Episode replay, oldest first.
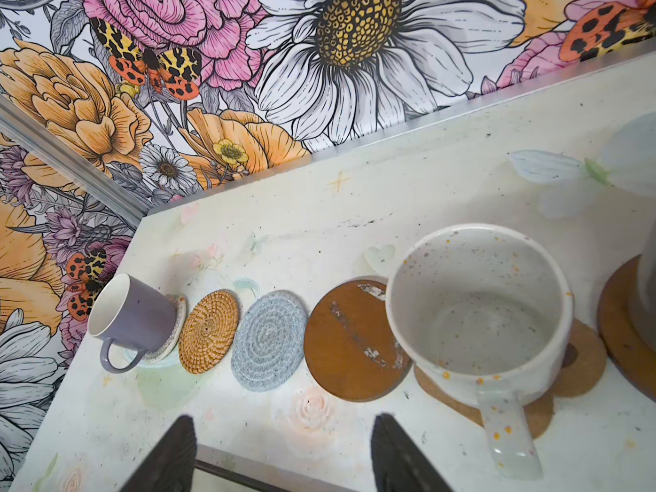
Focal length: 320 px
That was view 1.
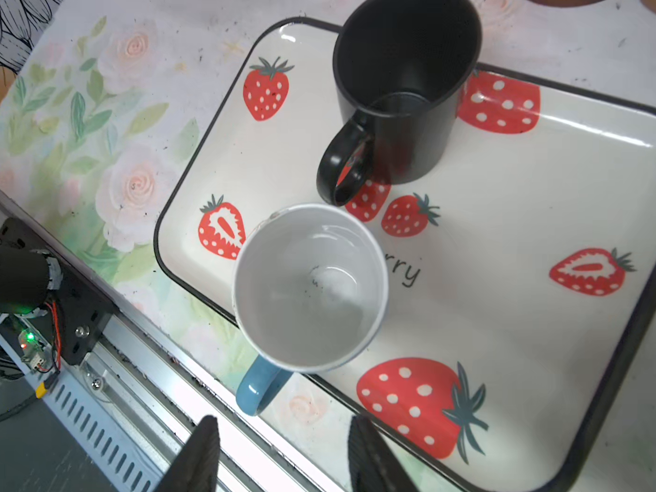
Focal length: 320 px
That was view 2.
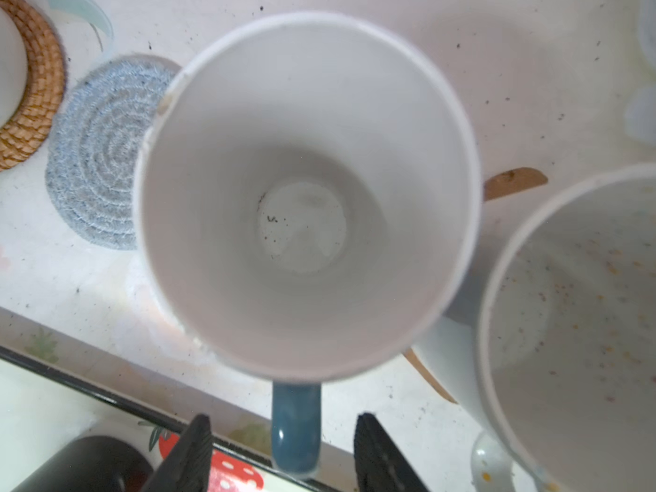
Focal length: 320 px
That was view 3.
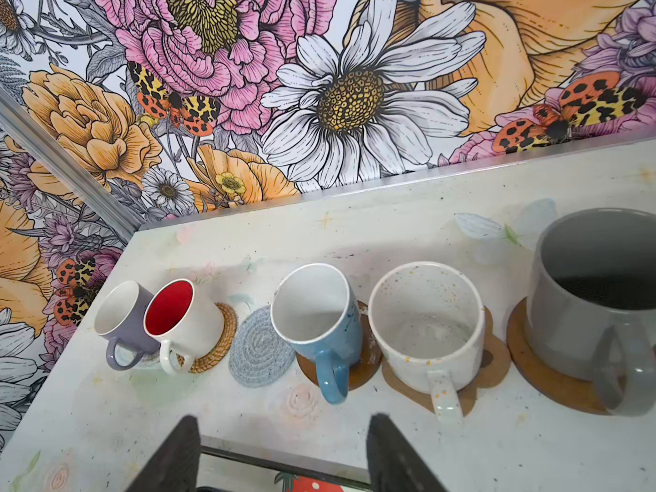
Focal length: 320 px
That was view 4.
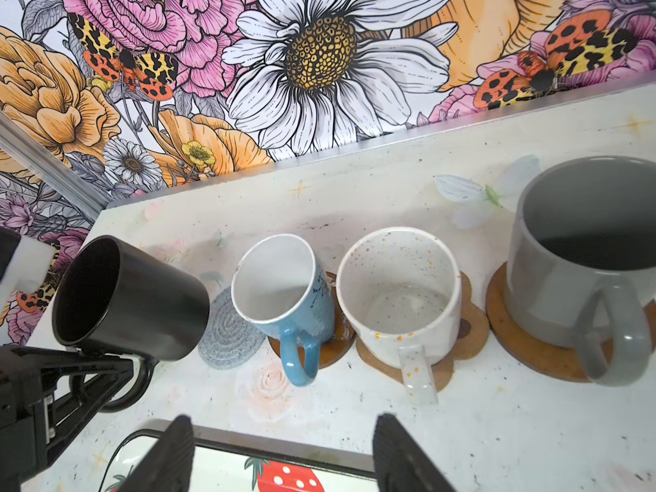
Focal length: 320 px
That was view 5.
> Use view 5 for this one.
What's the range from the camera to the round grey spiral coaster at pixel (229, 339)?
approximately 38.1 cm
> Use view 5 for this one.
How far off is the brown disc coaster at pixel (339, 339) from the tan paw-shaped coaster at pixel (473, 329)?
approximately 12.4 cm
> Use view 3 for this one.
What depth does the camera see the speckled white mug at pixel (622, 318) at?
approximately 14.5 cm
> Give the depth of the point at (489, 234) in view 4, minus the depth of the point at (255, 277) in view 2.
24.1 cm
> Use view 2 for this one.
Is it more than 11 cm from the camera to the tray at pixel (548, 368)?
yes
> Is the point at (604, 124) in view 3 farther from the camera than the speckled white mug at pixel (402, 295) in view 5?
no
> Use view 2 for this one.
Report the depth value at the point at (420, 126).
approximately 19.5 cm
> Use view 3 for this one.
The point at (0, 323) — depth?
approximately 17.3 cm
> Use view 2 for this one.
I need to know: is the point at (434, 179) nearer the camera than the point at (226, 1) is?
yes
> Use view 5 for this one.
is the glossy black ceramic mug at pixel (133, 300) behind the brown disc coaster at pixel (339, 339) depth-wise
no
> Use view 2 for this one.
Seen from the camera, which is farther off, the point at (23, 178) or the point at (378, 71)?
the point at (23, 178)
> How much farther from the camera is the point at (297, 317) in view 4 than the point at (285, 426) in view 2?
9.3 cm
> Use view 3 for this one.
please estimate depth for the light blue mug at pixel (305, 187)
approximately 17.7 cm
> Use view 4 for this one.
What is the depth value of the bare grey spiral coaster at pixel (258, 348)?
approximately 42.2 cm
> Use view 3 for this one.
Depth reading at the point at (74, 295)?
approximately 17.8 cm
